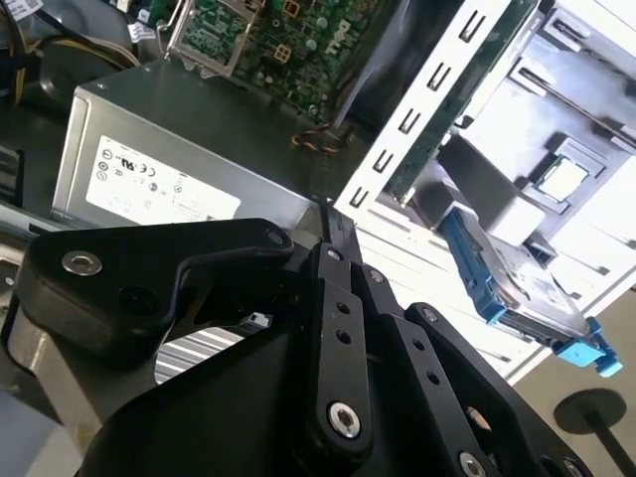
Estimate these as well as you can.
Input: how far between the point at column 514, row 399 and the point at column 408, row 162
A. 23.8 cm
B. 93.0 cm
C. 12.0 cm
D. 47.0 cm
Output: A
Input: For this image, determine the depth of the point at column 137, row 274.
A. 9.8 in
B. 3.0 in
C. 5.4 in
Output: B
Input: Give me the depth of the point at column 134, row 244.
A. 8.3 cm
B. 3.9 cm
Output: A
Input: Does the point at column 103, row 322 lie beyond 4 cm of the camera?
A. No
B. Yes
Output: B
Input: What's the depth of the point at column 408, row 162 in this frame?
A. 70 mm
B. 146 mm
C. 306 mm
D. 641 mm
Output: C
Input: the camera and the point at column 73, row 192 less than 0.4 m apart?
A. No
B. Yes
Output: B
